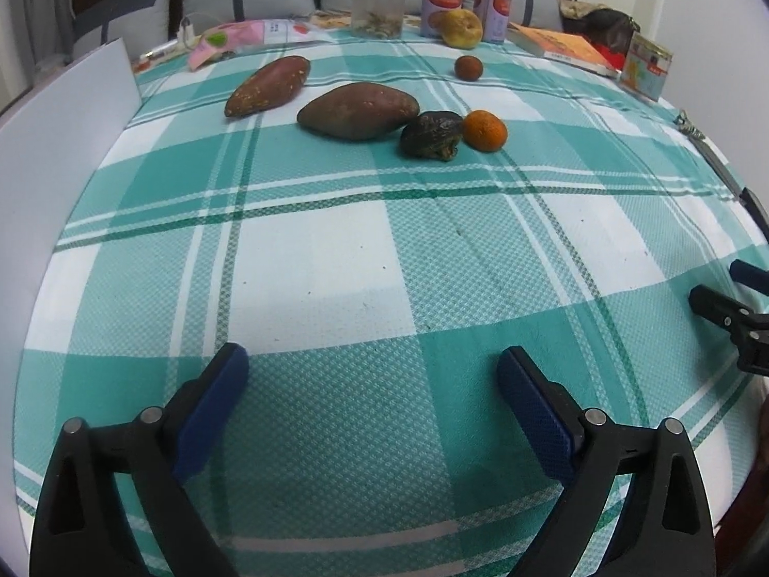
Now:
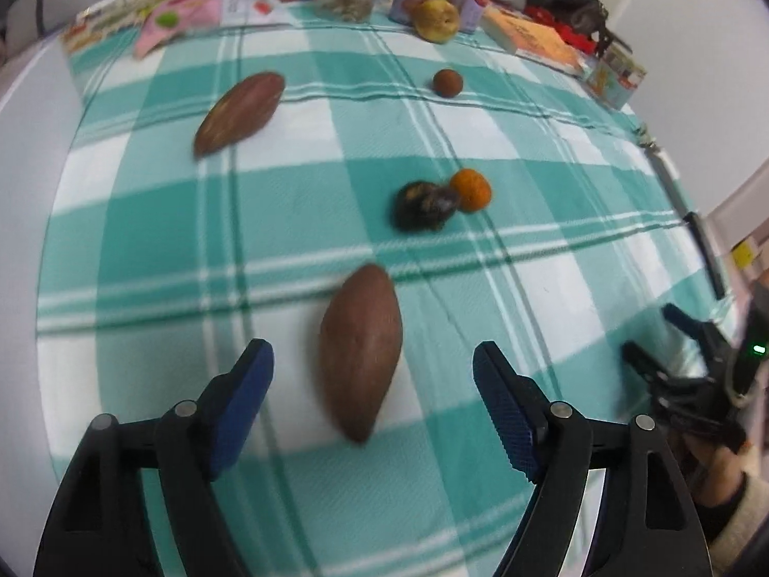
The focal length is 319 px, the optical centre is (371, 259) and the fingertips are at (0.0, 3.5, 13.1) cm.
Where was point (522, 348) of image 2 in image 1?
[557, 273]
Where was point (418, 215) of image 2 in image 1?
[416, 134]
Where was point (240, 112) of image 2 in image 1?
[266, 82]
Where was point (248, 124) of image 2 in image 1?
[274, 93]
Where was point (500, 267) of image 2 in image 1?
[524, 195]
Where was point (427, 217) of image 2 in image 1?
[425, 133]
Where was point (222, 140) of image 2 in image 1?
[250, 105]
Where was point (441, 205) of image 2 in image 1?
[440, 122]
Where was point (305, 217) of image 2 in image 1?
[314, 153]
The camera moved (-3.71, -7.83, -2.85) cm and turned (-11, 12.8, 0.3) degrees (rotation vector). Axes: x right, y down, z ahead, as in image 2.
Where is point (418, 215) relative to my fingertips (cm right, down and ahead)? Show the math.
Same point in image 1: (416, 134)
Lens distortion: small
Without the rotation = (416, 134) rotated by (11, -12.8, -0.3) degrees = (344, 58)
Parallax in y = 58 - 215 = -157 px
Pixels from centre = 58 - 259 = -201 px
Depth = (focal length × move down - pixels from centre × move ahead) / parallax = (319 × (-7.83) - (-201) × (-2.85)) / (-157) = (-2497.77 - 572.85) / (-157) = -3070.62 / (-157) = 19.6 cm
Right of the camera = (x - centre x) × depth / focal length = (418 - 371) × 19.6 / 319 = 2.9 cm
Down from the camera = (y - centre y) × depth / focal length = (215 - 259) × 19.6 / 319 = -2.7 cm
From the fingertips = (right, down, depth) - fingertips = (2.9, -2.7, 19.6) - (0.0, 3.5, 13.1) = (2.9, -6.2, 6.5) cm
Between the fingers? no
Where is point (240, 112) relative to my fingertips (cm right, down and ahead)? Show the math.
Same point in image 1: (266, 82)
Lens distortion: too large to triangulate
Depth by eye ≈ 19.5 cm
Right of the camera ≈ -9.3 cm
Down from the camera ≈ -10.4 cm
From the fingertips = (right, down, depth) - fingertips = (-9.3, -10.4, 19.5) - (0.0, 3.5, 13.1) = (-9.3, -13.9, 6.4) cm
Between the fingers? no
